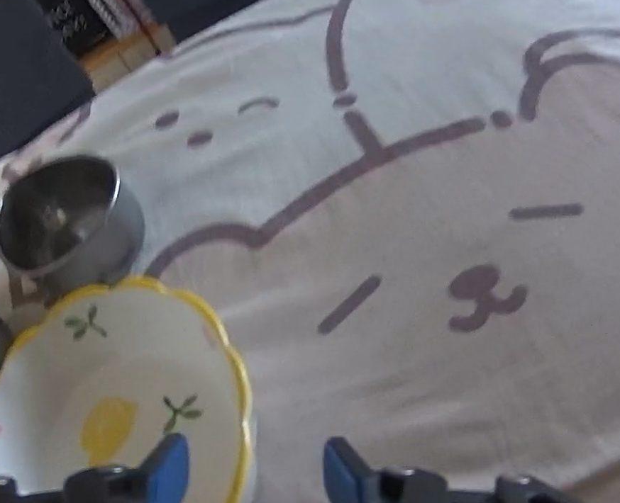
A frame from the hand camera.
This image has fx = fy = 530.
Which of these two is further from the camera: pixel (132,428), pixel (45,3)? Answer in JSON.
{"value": "pixel (45,3)"}
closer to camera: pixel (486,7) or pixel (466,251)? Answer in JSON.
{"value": "pixel (466,251)"}
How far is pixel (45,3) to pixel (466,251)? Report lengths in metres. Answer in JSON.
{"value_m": 1.866}
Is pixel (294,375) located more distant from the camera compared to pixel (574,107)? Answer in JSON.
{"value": false}
